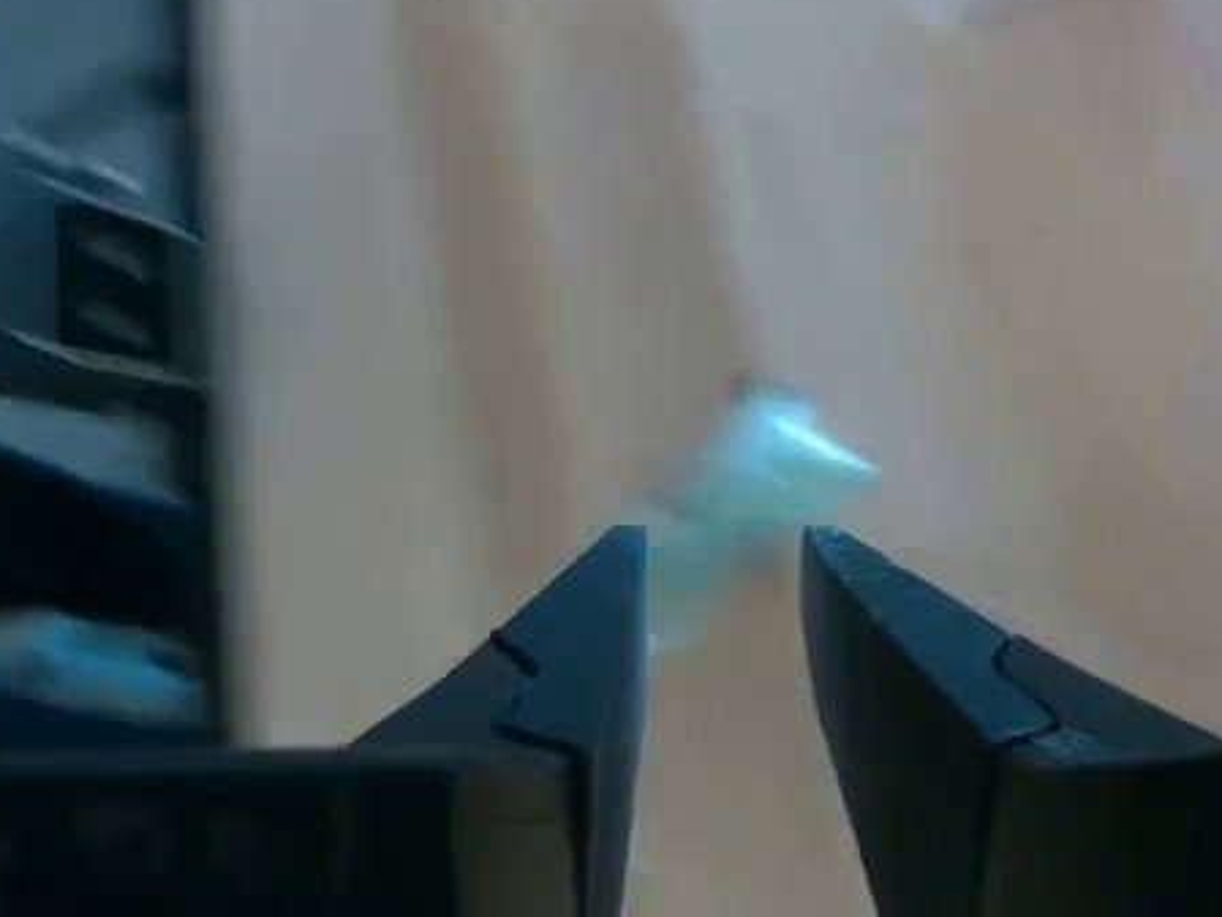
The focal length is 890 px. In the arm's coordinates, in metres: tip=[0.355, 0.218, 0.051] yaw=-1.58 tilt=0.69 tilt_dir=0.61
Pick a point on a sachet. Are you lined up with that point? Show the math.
Sachet: pixel (752, 469)
Spot straight below the gripper: (852, 577)
Error right in the picture: about -0.015 m
Error up in the picture: about 0.020 m
Picture right, in the arm's axes = (cos(yaw), sin(yaw)) = (cos(-1.58), sin(-1.58)) = (-0.009, -1.000)
Picture up, in the arm's axes = (-sin(yaw), cos(yaw)) = (1.000, -0.009)
Move = error right * picture right + error up * picture up = -0.015 * (-0.009, -1.000) + 0.020 * (1.000, -0.009) = (0.020, 0.015) m
Goal = tip + move = (0.355, 0.218) + (0.020, 0.015) = (0.375, 0.233) m
Distance to move = sqrt(0.020^2 + 0.015^2) = 0.025 m
Lined up (within 0.02 m)? 0.025 >= 0.02, so no
